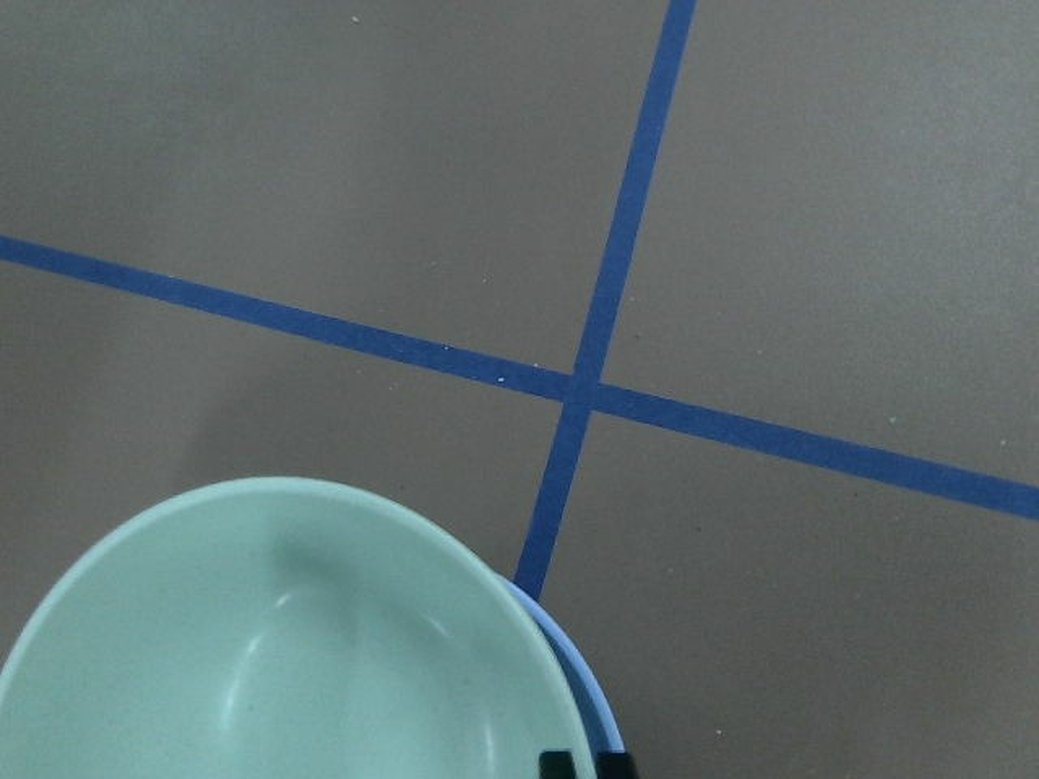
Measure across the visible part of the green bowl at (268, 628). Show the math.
Real size ≈ 12.6 cm
Edges: (26, 628), (536, 628)
Size in the image = 536 - 26 = 510 px
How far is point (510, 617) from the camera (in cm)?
18.6
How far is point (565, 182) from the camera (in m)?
0.277
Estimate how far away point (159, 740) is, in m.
0.199
